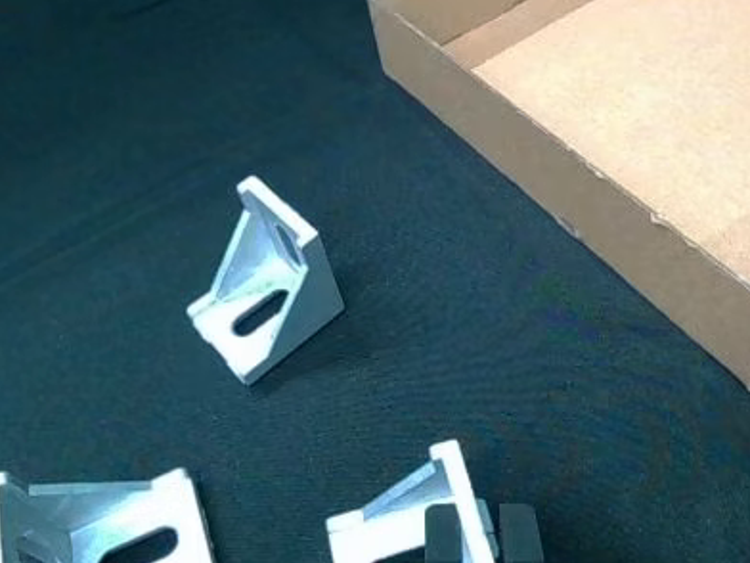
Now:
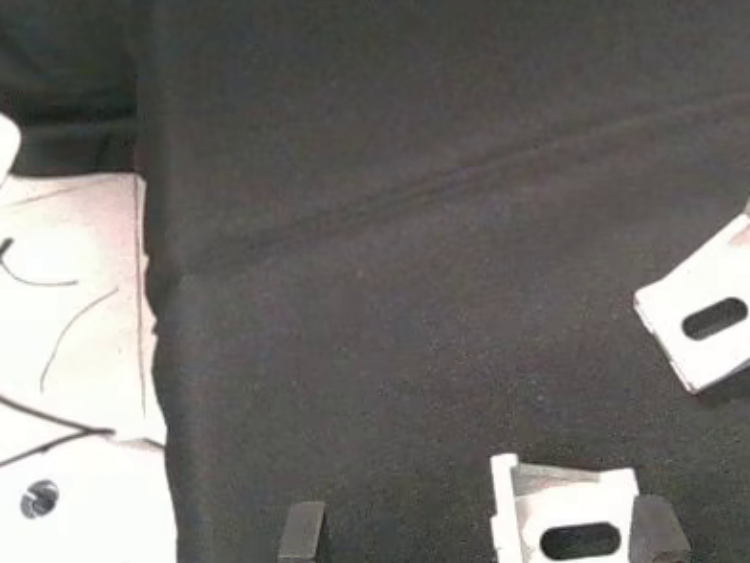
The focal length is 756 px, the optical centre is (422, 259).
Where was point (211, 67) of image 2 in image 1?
out of view
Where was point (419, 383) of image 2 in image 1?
out of view
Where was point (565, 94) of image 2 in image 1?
[134, 164]
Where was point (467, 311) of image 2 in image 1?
[39, 375]
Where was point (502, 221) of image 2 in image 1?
[74, 286]
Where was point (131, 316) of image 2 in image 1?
out of view
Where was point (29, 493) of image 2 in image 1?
out of view
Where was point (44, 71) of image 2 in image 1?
out of view
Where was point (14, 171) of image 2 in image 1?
out of view
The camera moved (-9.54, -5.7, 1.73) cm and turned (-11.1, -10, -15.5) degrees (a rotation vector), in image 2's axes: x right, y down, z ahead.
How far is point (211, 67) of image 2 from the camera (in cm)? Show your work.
In image 1: out of view, so can't triangulate
Depth ≈ 31.2 cm
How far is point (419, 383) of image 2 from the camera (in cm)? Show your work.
In image 1: out of view, so can't triangulate
Depth ≈ 23.8 cm
